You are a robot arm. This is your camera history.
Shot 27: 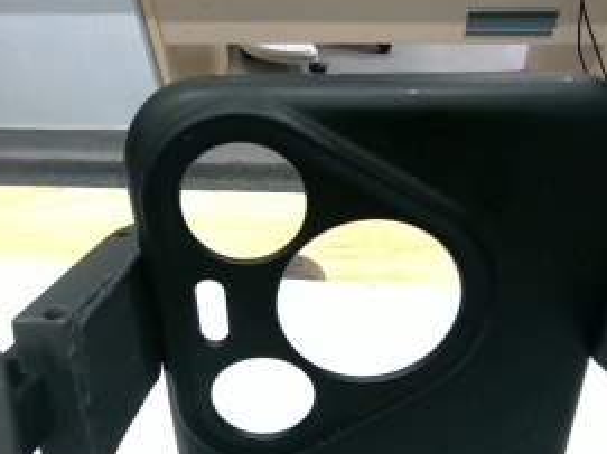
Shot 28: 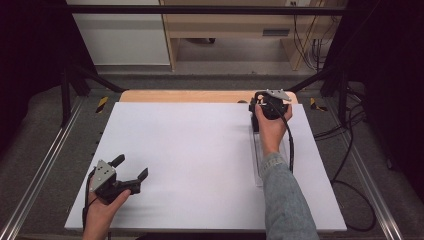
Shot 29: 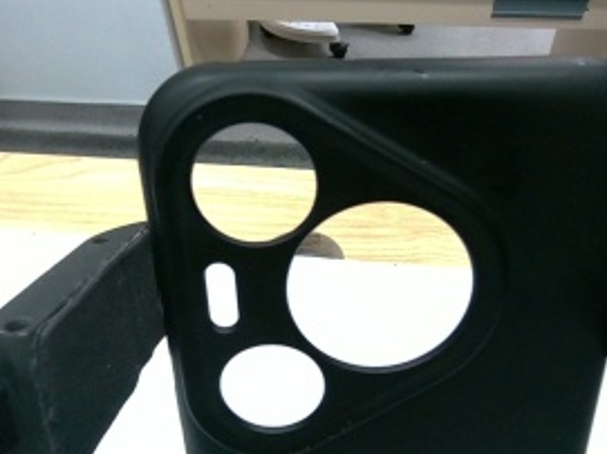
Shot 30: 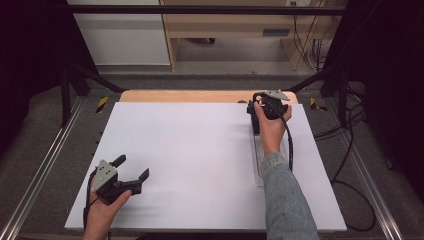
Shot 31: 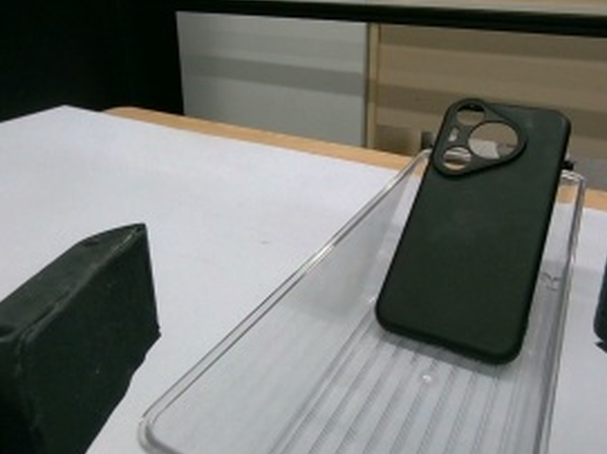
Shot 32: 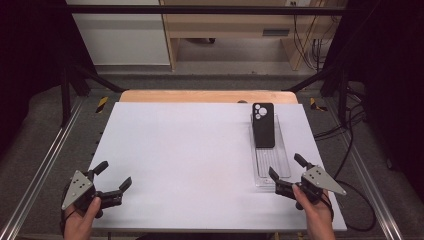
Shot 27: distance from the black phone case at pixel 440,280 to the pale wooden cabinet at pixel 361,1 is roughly 1059 millimeters
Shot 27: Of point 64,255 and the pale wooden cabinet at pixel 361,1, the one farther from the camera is the pale wooden cabinet at pixel 361,1.
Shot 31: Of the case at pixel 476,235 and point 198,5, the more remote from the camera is point 198,5.
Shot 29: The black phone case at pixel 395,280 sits 241 millimeters from the camera.
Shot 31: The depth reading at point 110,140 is 570 millimeters.
